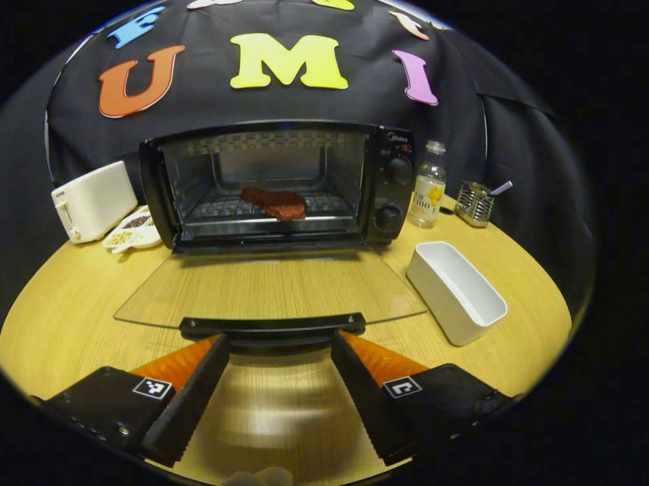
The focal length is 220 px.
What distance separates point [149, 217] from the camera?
Roughly 34.7 cm

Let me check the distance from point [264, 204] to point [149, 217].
Roughly 30.2 cm

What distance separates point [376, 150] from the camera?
Roughly 22.0 cm

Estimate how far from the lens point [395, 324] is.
Roughly 20.2 cm

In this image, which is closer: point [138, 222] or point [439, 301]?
Point [439, 301]

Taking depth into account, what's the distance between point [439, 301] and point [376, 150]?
Roughly 19.6 cm

